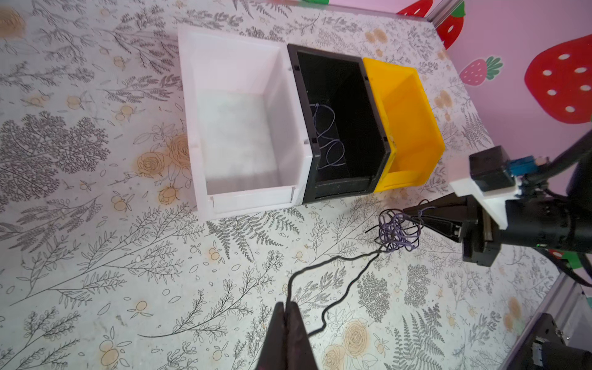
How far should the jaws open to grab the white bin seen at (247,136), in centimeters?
11.9cm
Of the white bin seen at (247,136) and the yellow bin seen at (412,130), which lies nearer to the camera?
The white bin
